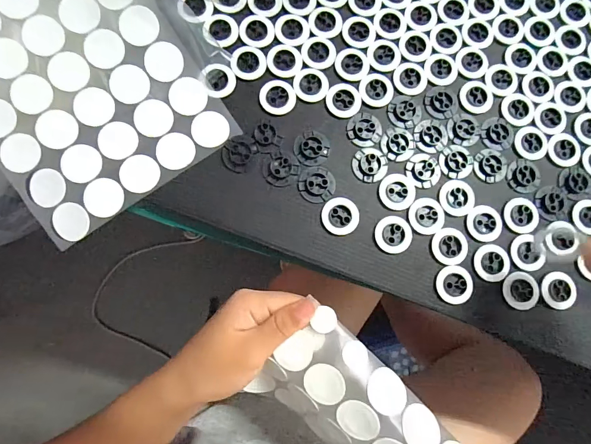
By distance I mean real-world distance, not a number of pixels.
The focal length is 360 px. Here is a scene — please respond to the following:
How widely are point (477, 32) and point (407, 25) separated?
0.062m

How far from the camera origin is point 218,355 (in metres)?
0.233

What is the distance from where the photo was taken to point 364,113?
11.31 inches

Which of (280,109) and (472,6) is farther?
(472,6)

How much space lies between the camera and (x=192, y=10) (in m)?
0.279

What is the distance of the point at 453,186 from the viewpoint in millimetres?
284

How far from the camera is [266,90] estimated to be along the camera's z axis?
28.1 centimetres

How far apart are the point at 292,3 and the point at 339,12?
0.039 meters

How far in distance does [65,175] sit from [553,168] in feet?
1.248

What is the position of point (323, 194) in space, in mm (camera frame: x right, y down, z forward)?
(21, -21, 274)

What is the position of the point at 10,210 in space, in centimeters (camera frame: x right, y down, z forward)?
(-21.4, -0.8, 27.0)

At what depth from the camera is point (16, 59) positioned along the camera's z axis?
0.254 metres

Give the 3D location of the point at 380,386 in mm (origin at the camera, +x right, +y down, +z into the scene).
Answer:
(57, 109, 239)

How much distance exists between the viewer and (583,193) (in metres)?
0.295

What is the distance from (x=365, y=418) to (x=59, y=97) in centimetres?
30.9

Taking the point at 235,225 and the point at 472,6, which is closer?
the point at 235,225

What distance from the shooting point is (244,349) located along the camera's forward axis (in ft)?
0.764

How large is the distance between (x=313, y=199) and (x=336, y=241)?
0.036 m

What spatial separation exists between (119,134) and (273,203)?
0.408 ft

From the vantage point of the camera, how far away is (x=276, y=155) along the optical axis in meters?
0.273
